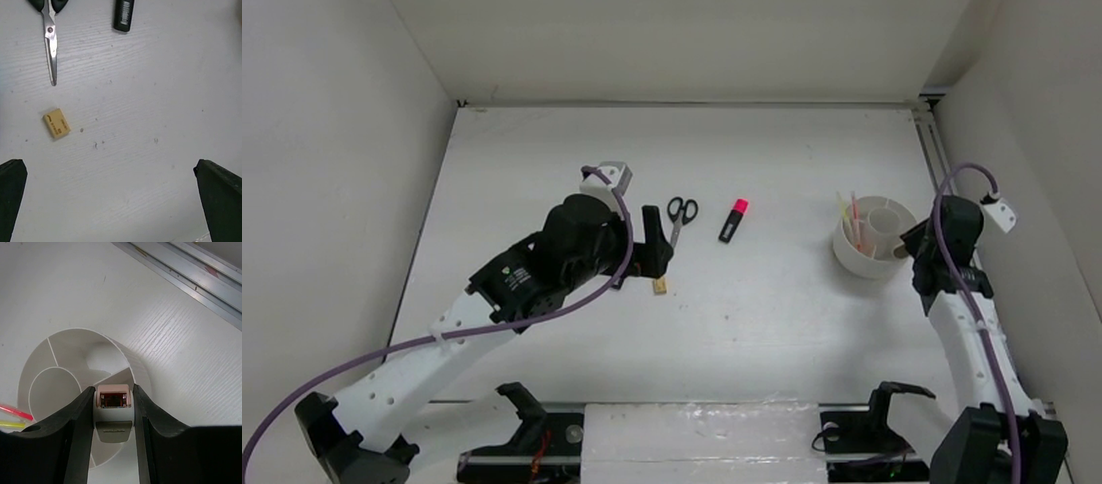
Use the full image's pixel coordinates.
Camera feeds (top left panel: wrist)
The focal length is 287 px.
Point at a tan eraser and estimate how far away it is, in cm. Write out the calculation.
Pixel: (56, 124)
Endpoints: (50, 110), (63, 136)
Apparent size = sqrt((63 - 50)^2 + (136 - 110)^2) = 29 px
True size: about 3.6 cm
Distance from the camera = focal length * true size / apparent size = 287 * 3.6 / 29 = 35.6 cm
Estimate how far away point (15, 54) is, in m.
0.353
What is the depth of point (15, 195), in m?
0.136
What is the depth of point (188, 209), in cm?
42.1
